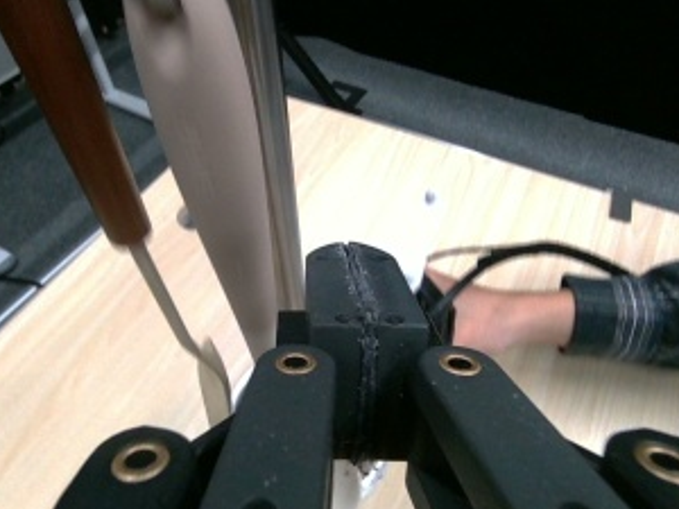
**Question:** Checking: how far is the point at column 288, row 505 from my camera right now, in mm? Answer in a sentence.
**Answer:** The z-distance from the camera to the point at column 288, row 505 is 48 mm.

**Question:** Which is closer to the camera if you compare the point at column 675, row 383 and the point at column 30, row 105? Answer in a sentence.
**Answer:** The point at column 675, row 383 and the point at column 30, row 105 differ in depth, and the closer of them is the point at column 675, row 383.

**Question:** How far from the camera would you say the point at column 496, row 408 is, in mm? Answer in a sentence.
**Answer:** The camera is separated from the point at column 496, row 408 by 64 mm.

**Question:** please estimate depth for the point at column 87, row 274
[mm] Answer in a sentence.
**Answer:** The point at column 87, row 274 is at a depth of 522 mm.

